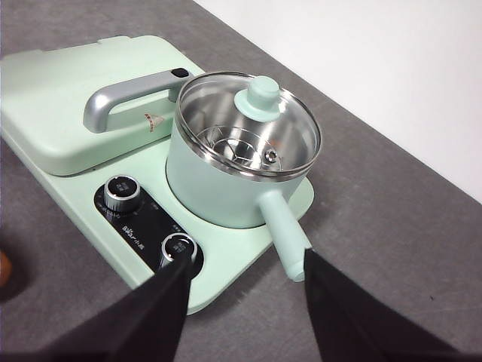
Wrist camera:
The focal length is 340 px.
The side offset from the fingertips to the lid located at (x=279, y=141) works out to four centimetres to the right.
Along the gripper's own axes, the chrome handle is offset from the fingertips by thirteen centimetres to the left, three centimetres up and twenty-five centimetres forward.
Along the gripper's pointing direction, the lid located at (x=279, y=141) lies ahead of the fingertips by twenty-eight centimetres.
